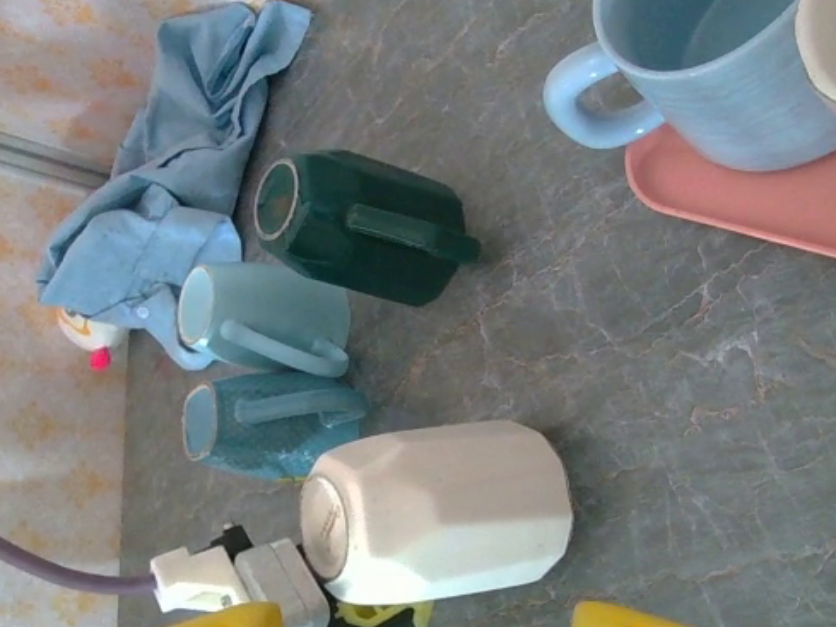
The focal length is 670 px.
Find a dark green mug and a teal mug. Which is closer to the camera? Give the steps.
Dark green mug: pixel (353, 221), depth ≈ 36.7 cm
Teal mug: pixel (260, 426), depth ≈ 43.5 cm
Compare the depths: 36.7 < 43.5
Closer to the camera: dark green mug
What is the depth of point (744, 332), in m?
0.291
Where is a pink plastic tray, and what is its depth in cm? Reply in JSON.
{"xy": [831, 207], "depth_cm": 26.6}
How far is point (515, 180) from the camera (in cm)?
39.8
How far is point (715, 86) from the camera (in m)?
0.228
